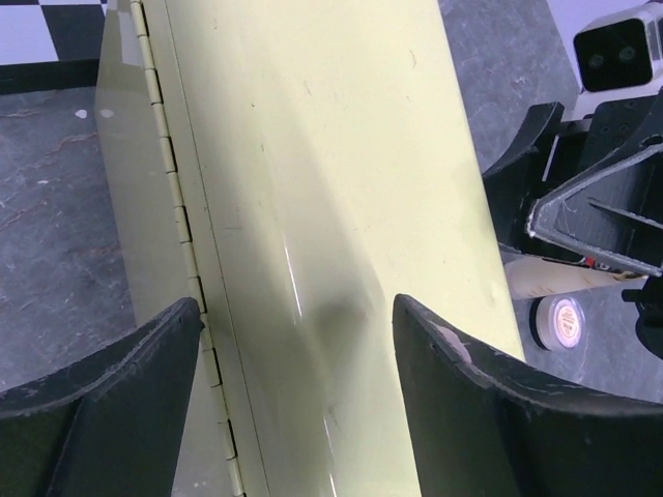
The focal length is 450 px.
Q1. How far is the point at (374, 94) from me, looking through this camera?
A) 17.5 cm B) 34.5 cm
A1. A) 17.5 cm

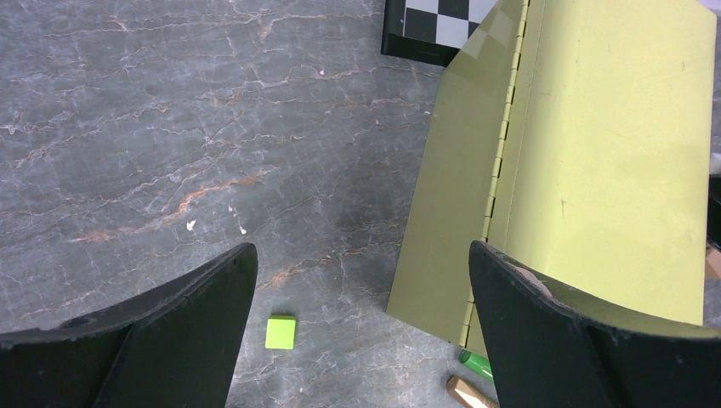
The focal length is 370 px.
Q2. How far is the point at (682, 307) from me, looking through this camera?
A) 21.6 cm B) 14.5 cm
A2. A) 21.6 cm

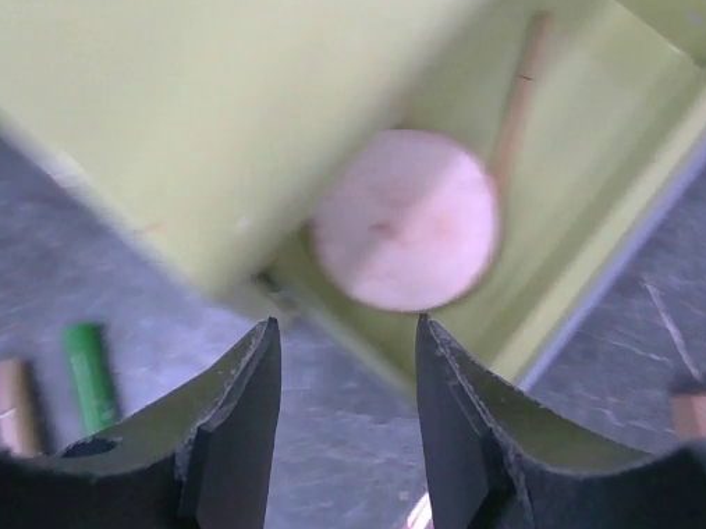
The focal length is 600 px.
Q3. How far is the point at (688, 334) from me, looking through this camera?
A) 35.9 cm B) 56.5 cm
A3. A) 35.9 cm

